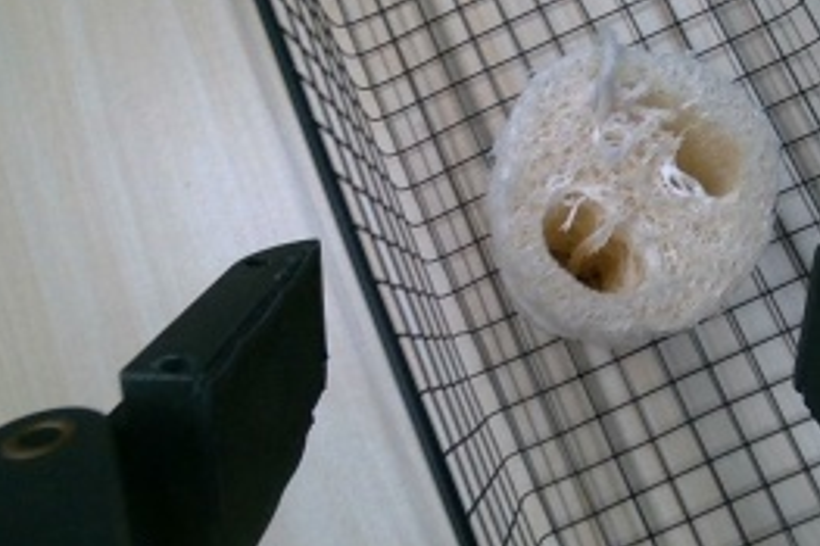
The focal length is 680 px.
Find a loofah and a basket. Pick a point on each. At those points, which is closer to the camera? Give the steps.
Loofah: at (631, 198), depth ~ 14.0 cm
Basket: at (650, 485), depth ~ 20.6 cm
Comparison: 14.0 < 20.6
Answer: loofah
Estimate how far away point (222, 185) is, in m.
0.24
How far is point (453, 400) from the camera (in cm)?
21.8
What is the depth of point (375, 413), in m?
0.22
